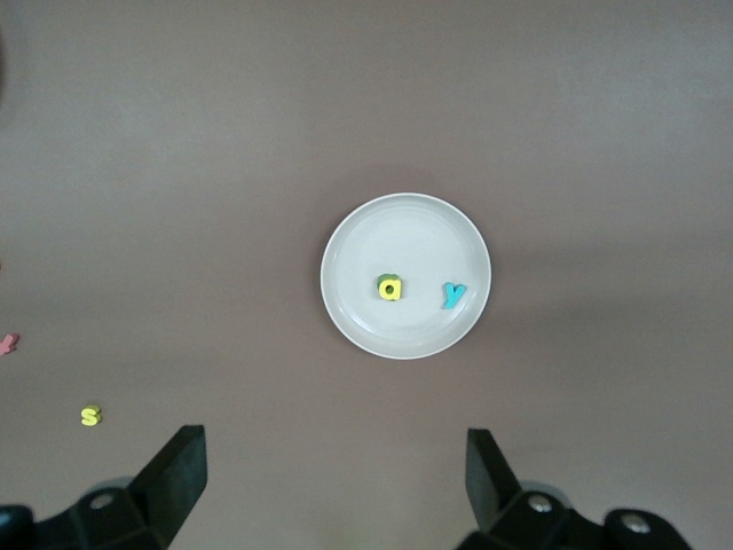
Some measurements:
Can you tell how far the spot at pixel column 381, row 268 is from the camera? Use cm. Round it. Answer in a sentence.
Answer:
The spot at pixel column 381, row 268 sits 53 cm from the camera.
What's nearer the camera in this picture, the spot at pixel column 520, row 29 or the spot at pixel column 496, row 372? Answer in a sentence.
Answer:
The nearer to the camera, of the spot at pixel column 520, row 29 and the spot at pixel column 496, row 372, is the spot at pixel column 520, row 29.
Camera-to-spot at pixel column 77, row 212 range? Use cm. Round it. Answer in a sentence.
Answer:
The distance between the lens and the spot at pixel column 77, row 212 is 52 cm.
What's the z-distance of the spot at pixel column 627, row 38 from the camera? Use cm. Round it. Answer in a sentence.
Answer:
Along the camera's viewing axis, the spot at pixel column 627, row 38 is 48 cm out.
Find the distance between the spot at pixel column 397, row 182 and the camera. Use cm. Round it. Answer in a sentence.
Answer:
The camera depth at the spot at pixel column 397, row 182 is 51 cm.
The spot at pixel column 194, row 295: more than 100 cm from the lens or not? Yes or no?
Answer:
no
